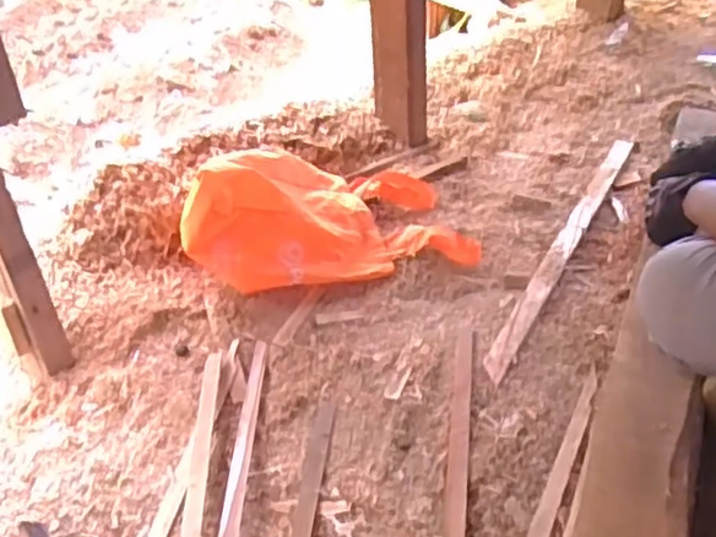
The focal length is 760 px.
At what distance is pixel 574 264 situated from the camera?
1.286 metres

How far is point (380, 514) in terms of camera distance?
916 millimetres

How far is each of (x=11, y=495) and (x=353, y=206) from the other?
0.731m

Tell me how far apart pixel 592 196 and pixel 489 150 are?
293 millimetres

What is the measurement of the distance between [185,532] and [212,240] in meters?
0.506

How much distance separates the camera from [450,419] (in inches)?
40.19

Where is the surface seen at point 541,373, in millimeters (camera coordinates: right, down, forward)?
(260, 149, 1082)

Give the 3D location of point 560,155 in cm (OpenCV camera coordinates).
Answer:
(43.0, -24.1, 161.5)

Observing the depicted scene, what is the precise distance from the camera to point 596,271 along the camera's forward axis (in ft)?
4.181

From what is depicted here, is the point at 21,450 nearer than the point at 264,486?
No

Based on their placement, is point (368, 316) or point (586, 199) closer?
point (368, 316)

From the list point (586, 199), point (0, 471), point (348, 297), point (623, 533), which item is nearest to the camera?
point (623, 533)

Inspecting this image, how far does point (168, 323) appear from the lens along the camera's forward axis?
4.014 ft

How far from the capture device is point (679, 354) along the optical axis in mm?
900

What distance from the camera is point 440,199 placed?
1518 millimetres

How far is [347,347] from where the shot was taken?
1179 millimetres

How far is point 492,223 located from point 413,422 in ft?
1.726

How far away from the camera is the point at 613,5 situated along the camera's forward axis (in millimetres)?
2016

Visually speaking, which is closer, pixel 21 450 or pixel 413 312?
pixel 21 450

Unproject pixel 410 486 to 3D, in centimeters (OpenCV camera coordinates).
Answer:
(6.4, 26.9, 94.2)

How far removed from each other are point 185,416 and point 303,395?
16.8cm

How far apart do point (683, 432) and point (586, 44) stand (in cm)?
133.0

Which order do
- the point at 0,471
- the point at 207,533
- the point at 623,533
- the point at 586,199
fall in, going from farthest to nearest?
1. the point at 586,199
2. the point at 0,471
3. the point at 207,533
4. the point at 623,533
